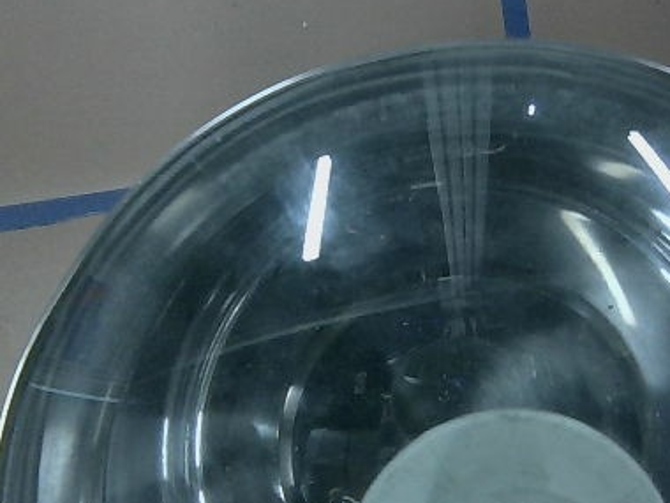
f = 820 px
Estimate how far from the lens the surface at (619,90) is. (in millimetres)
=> roughly 197 mm
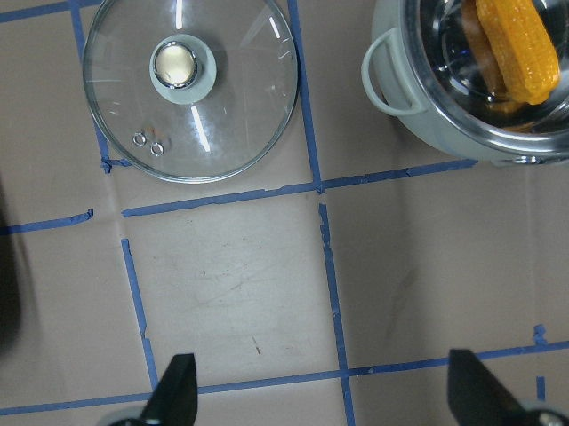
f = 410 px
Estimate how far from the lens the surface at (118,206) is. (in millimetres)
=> roughly 489 mm
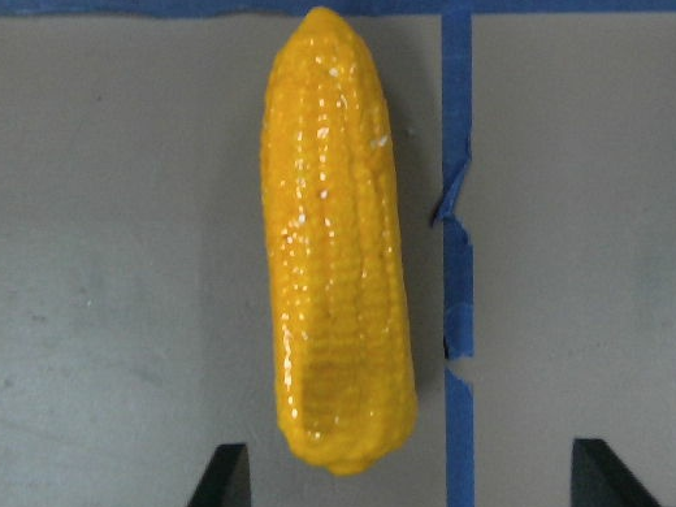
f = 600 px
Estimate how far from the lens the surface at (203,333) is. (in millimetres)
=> roughly 209 mm
